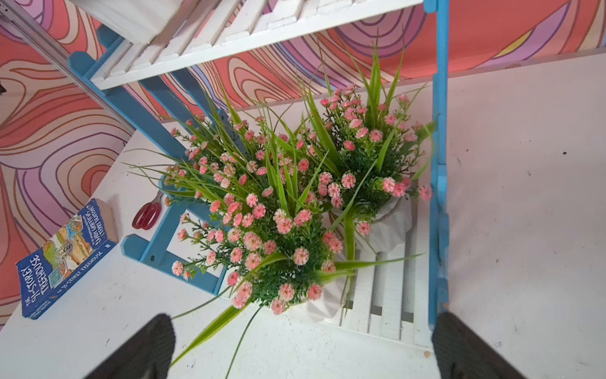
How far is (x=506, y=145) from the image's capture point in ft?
1.149

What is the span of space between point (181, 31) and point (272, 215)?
157mm

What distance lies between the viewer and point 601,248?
26.6 cm

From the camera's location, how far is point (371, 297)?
0.315 meters

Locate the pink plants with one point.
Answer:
(267,203)

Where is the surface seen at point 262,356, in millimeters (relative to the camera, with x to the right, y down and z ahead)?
(-49, 189, 346)

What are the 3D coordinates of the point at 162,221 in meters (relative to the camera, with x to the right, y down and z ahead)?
(-0.160, 0.033, 0.316)

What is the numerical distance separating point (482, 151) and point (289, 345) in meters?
0.339

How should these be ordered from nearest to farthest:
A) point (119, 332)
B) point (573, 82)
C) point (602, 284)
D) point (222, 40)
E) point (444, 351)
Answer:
point (444, 351), point (222, 40), point (602, 284), point (573, 82), point (119, 332)

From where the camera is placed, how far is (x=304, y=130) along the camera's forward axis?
27.0cm

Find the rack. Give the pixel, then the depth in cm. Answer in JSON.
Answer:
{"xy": [440, 106], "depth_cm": 17.1}

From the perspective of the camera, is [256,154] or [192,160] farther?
[192,160]

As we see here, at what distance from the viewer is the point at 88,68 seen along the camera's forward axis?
24.8 centimetres

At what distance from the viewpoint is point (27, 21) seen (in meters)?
0.623

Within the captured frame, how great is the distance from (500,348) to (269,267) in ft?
0.758

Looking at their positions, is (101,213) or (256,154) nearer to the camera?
(256,154)

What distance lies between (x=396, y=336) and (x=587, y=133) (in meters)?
0.319

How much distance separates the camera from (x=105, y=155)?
2.602 feet

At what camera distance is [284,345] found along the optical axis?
342 millimetres
